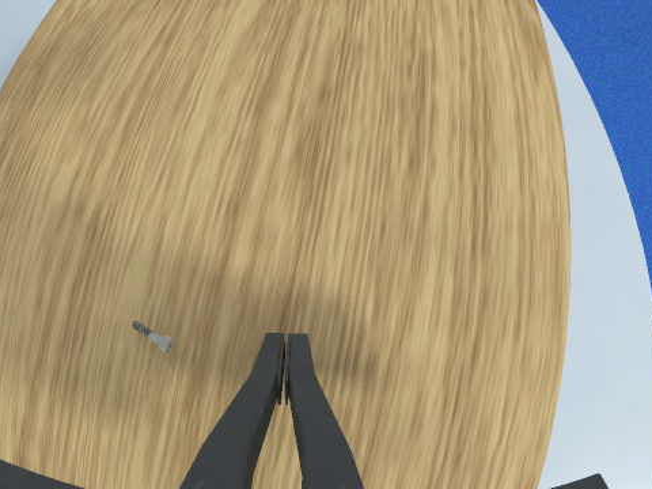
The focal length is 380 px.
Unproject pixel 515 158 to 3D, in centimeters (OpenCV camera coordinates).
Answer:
(6.8, -3.1, 12.2)

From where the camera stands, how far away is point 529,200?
0.118 metres

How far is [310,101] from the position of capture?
137 mm

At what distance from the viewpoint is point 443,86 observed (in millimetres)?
133

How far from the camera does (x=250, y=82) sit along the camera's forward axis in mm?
143

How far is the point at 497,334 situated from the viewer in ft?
0.353

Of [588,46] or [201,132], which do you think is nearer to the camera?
[201,132]

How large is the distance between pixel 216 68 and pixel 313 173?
0.070 metres

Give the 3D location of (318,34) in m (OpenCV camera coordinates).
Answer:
(-0.002, -0.090, 0.147)

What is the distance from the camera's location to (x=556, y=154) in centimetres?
12.1

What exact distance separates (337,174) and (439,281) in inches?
1.92

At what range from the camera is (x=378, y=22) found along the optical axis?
14.6 centimetres

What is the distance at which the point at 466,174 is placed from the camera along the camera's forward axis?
12.3 centimetres

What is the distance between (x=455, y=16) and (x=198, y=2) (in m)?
0.129

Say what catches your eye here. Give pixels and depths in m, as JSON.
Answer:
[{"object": "bolt", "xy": [155, 337], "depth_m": 0.114}]

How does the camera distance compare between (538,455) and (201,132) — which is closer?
(538,455)

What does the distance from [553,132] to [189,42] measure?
0.164 m
